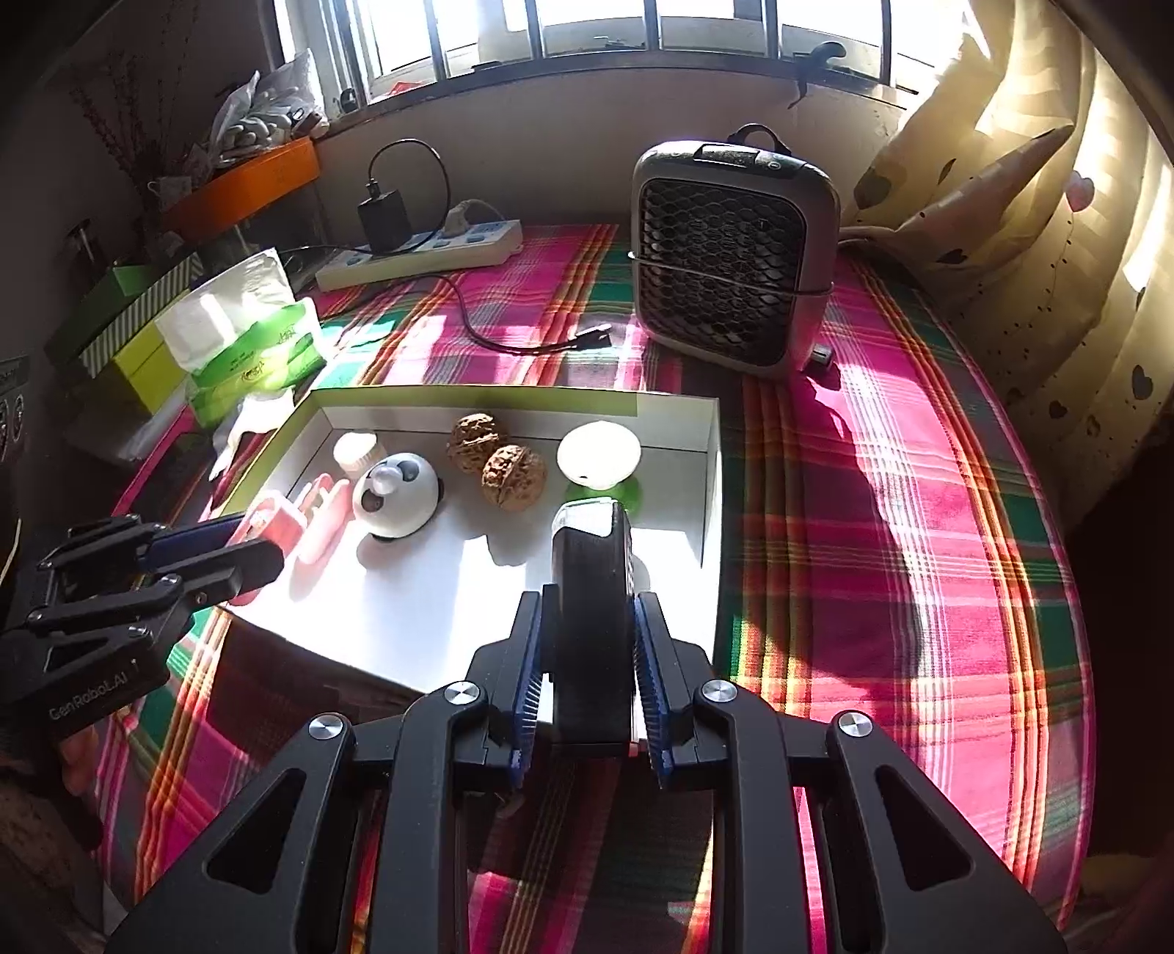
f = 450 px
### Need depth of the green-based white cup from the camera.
183 mm

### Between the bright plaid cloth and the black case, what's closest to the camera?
the black case

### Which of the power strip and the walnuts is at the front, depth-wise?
the walnuts

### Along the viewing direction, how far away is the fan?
202 mm

